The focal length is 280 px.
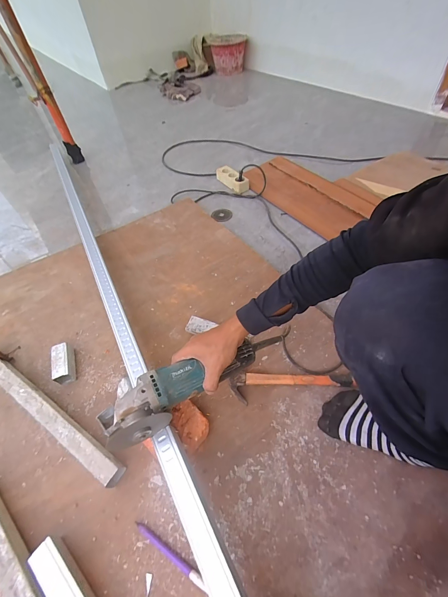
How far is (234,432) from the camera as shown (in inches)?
21.30

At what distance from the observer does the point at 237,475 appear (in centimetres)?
49.9

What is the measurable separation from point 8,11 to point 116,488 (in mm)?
1571

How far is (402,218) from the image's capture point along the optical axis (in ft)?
0.954

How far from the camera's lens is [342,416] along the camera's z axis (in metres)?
0.523

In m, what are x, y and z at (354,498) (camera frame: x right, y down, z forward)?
(0.217, 0.332, 0.463)

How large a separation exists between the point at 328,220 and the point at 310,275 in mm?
613

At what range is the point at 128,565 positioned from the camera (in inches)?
17.10

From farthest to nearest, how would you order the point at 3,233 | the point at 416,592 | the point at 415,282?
1. the point at 3,233
2. the point at 416,592
3. the point at 415,282

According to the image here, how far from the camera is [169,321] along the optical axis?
0.711 m

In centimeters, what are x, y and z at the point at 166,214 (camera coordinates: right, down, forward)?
(-20.7, -30.6, 101.2)

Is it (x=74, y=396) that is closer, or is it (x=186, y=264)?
(x=74, y=396)

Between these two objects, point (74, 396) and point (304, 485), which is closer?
point (304, 485)

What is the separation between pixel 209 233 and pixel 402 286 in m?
0.764

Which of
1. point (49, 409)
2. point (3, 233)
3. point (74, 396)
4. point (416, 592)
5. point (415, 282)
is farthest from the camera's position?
point (3, 233)

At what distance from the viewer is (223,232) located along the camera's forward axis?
0.906 m

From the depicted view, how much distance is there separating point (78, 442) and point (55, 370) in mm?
177

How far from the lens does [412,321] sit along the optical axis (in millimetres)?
191

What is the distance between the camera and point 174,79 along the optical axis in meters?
2.236

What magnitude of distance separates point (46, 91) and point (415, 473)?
1.739m

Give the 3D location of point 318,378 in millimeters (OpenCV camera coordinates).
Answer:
(194, 165, 575)

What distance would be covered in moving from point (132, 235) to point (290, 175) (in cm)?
66.6

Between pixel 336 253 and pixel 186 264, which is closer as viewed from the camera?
pixel 336 253
